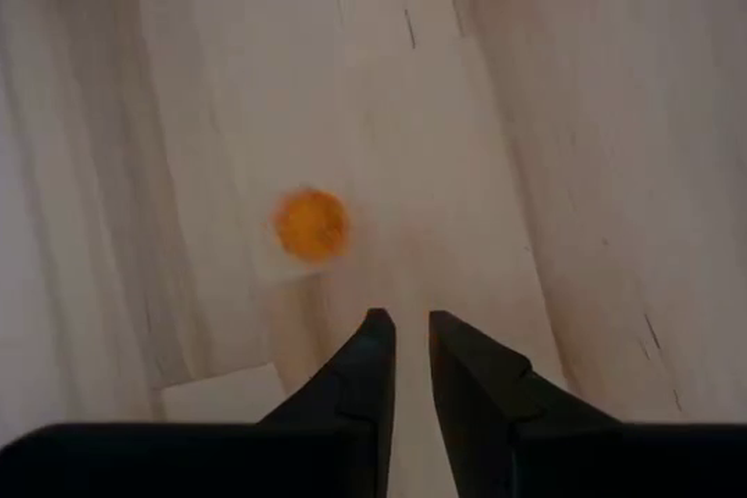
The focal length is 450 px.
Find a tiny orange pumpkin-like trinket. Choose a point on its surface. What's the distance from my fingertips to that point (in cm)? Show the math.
Where the fingertips would meet: pixel (423, 333), depth ≈ 11.0 cm
Tiny orange pumpkin-like trinket: pixel (312, 224), depth ≈ 15.4 cm
Ahead = object depth - fingertip depth = 15.4 - 11.0 = 4.4 cm
Right of the fingertips ≈ -3.4 cm
Down from the fingertips ≈ -2.9 cm
Straight-line distance = sqrt(ahead^2 + right^2 + down^2) = sqrt(4.4^2 + (-3.4)^2 + (-2.9)^2) = 6.3 cm
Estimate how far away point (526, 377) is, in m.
0.071
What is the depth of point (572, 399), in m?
0.065
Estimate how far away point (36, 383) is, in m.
0.156
